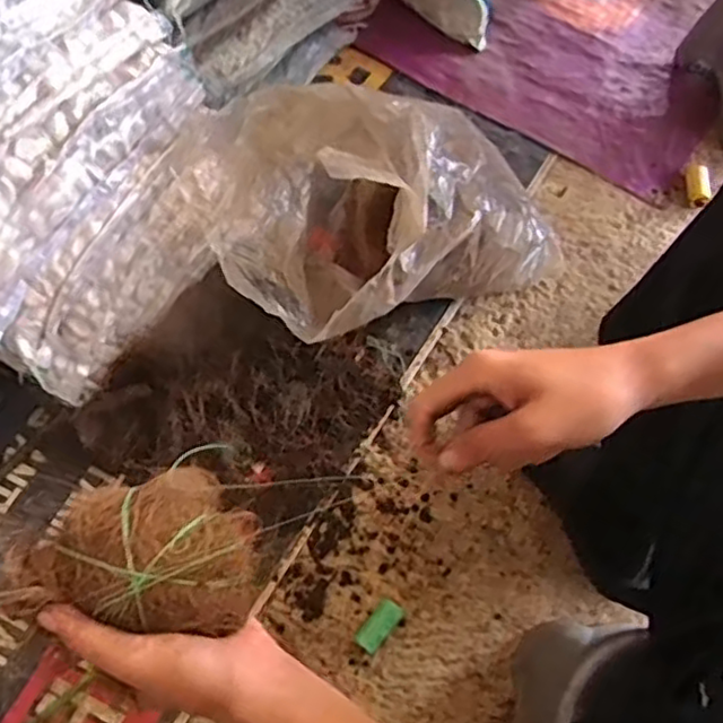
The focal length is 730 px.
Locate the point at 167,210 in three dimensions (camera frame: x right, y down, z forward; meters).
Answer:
(-0.200, -0.156, 0.757)

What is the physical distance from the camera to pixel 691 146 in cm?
98.1

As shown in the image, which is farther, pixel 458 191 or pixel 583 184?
pixel 583 184

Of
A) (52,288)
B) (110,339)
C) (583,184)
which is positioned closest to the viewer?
(52,288)

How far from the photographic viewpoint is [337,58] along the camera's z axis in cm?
100.7

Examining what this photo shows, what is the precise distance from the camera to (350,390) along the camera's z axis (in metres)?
0.794

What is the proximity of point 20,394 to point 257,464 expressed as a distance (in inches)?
10.77

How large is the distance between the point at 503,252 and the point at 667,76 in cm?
43.8

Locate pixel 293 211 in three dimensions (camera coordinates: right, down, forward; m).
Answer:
(-0.070, -0.154, 0.754)

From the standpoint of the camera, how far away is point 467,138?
752mm

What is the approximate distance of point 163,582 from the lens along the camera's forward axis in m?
0.376

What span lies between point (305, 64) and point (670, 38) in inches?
20.17

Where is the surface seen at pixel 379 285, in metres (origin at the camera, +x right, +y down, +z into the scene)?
(0.017, -0.073, 0.703)

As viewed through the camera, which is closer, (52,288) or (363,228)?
(52,288)

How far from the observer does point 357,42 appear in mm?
1009

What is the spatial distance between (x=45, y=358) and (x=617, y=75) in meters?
0.810

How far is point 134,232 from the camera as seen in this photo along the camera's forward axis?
72.9cm

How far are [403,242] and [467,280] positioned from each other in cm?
14.5

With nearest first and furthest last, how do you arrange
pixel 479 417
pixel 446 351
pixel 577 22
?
pixel 479 417 → pixel 446 351 → pixel 577 22

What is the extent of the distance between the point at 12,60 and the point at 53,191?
0.365 ft

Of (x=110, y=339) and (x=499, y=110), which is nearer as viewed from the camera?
(x=110, y=339)

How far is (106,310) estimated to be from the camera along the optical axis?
0.741m

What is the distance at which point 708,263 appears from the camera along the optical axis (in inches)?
21.74
